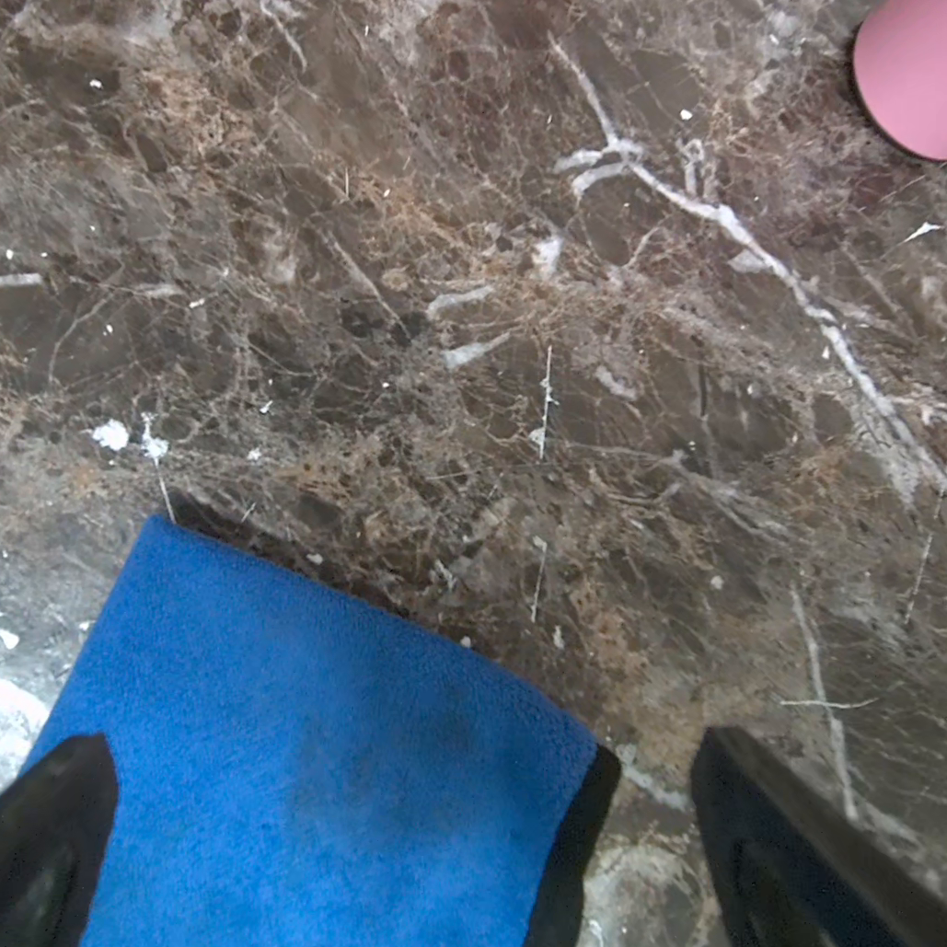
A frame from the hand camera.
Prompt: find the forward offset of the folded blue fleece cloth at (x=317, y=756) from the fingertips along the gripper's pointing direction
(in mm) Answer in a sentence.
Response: To be level with the folded blue fleece cloth at (x=317, y=756), the gripper must still advance 44 millimetres.

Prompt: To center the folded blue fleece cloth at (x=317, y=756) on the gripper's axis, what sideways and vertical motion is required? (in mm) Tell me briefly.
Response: You'd move 24 millimetres to the left and 58 millimetres down.

